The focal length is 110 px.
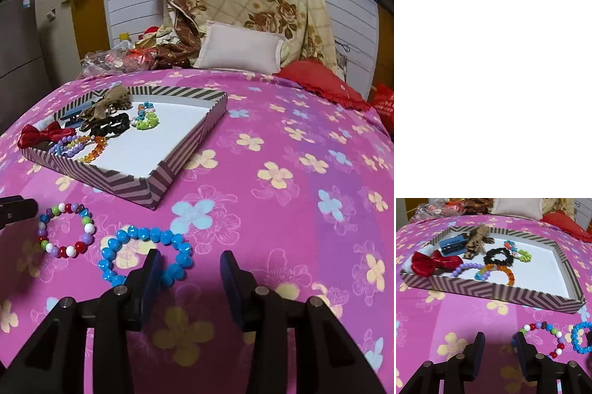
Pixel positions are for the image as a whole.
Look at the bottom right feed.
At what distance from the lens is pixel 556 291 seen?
19.2 centimetres

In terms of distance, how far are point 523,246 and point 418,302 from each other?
0.284 meters

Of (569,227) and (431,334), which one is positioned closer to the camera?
(431,334)

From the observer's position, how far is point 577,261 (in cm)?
29.1

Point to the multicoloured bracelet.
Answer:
[544,336]

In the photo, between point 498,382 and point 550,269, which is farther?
point 550,269

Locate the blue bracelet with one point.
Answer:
[583,338]

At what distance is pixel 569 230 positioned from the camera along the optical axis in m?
0.523

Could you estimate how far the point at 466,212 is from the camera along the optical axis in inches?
26.77

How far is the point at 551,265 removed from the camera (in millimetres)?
243

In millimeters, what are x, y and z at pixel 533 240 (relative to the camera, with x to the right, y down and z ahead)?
(111, -165, 284)

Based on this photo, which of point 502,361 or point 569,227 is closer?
point 502,361

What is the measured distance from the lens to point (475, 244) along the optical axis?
8.72 inches

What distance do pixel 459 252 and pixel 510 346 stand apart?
0.740ft

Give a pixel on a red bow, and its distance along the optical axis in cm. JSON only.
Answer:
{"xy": [433, 263], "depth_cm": 16.5}

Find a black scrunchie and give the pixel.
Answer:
(499,257)

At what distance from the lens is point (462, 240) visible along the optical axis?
0.810ft

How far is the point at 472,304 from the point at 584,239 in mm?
812

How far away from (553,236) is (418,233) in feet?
2.056

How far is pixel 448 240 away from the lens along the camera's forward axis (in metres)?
0.237

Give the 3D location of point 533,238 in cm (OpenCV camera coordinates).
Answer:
(10.9, -16.8, 28.2)
